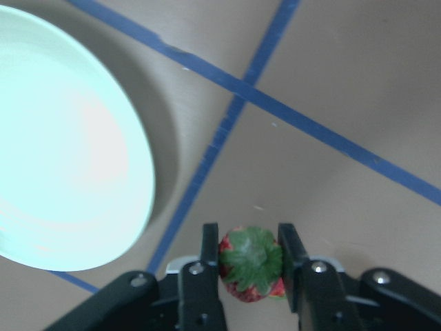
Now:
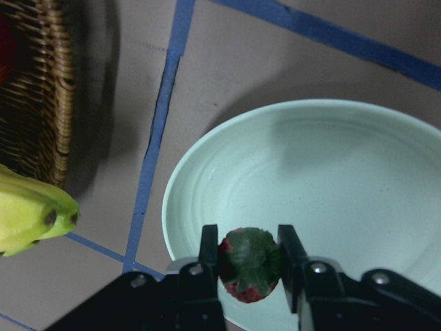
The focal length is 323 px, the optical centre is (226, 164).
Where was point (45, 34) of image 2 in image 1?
out of view
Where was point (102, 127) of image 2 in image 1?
out of view
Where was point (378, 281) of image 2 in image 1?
on the gripper
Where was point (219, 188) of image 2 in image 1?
out of view
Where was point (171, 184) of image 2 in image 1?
out of view
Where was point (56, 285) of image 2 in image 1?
out of view
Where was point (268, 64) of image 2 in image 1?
out of view
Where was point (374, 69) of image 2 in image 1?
out of view
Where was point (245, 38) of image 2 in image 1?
out of view
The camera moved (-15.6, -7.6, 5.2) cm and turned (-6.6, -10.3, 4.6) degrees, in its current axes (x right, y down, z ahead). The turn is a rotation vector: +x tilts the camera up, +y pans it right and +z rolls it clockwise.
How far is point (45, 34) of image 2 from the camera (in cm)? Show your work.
Match in image 1: out of view, so can't triangulate
Depth ~ 18.2 cm
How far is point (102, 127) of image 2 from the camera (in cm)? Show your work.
Match in image 1: out of view, so can't triangulate
Depth ~ 22.0 cm
